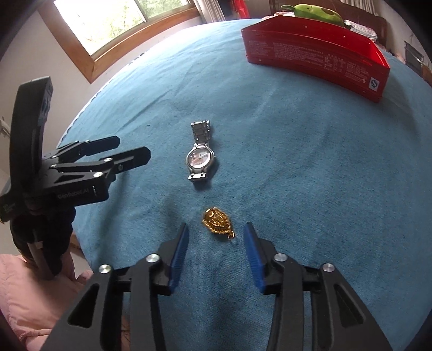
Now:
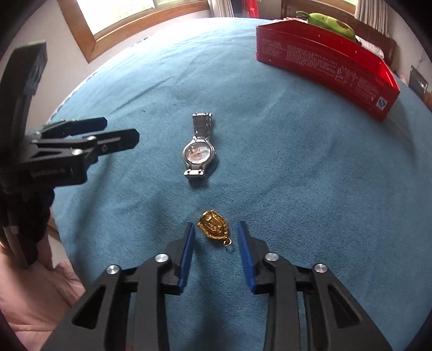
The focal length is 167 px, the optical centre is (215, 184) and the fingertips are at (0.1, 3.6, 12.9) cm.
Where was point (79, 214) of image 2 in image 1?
[97, 225]
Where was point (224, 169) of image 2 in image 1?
[224, 170]
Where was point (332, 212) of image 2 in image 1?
[331, 199]
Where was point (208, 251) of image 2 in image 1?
[214, 245]
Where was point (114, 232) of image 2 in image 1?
[130, 236]
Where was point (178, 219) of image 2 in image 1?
[186, 219]
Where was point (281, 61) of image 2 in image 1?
[270, 59]
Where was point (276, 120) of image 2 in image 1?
[269, 118]
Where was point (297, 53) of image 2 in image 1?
[284, 49]
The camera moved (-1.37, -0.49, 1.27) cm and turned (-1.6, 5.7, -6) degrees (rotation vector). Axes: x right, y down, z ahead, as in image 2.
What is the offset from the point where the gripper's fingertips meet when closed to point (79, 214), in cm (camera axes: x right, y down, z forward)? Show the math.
In image 1: (97, 225)
Lens distortion: too large to triangulate
Depth ≈ 15.1 cm
Right of the camera ≈ -16.7 cm
Down from the camera ≈ 3.7 cm
From the fingertips = (right, down, depth) - fingertips = (-16.7, 3.7, 15.1) - (0.1, 3.6, 12.9) = (-16.8, 0.1, 2.2) cm
Between the fingers? no
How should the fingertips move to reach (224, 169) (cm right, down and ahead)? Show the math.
In image 1: (224, 170)
Lens distortion: small
Without the rotation = (224, 170) rotated by (1.6, -5.7, 6) degrees = (209, 165)
Shift in x = 209 - 224 = -15 px
Pixels from centre = 209 - 215 = -6 px
Depth = (focal length × move right - pixels from centre × move ahead) / shift = (167 × (-1.37) - (-6) × 1.27) / (-15) = (-228.79 - (-7.62)) / (-15) = -221.17 / (-15) = 14.7 cm
Right of the camera = (x - centre x) × depth / focal length = (224 - 215) × 14.7 / 167 = 0.8 cm
Down from the camera = (y - centre y) × depth / focal length = (169 - 184) × 14.7 / 167 = -1.3 cm
From the fingertips = (right, down, depth) - fingertips = (0.8, -1.3, 14.7) - (0.1, 3.6, 12.9) = (0.7, -4.9, 1.8) cm
Between the fingers? no
